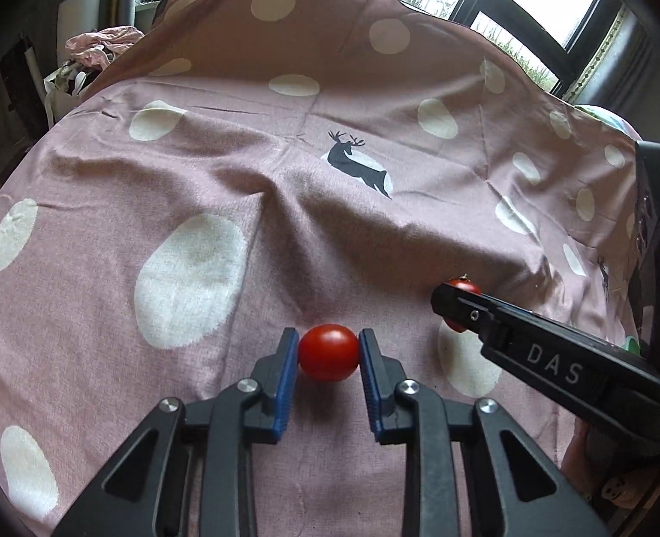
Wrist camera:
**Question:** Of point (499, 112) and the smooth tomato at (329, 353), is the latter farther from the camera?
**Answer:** No

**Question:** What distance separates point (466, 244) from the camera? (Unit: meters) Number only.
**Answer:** 0.164

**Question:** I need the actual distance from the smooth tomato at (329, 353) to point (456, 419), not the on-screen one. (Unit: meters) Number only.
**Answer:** 0.059

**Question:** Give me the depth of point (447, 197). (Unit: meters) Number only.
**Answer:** 0.237

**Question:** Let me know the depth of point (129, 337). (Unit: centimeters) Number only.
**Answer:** 9.6

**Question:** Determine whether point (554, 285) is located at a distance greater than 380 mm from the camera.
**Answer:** No

